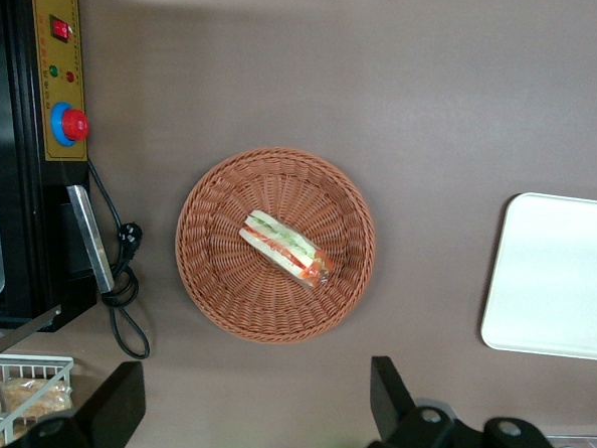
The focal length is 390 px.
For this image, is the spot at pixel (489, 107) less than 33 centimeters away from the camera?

no

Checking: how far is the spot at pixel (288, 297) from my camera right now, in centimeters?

62.5

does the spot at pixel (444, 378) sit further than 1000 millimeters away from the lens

no

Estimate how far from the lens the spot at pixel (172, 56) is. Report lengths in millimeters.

586

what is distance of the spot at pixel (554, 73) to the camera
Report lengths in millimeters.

577

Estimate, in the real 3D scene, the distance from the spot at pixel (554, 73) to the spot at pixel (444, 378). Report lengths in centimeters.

51.3

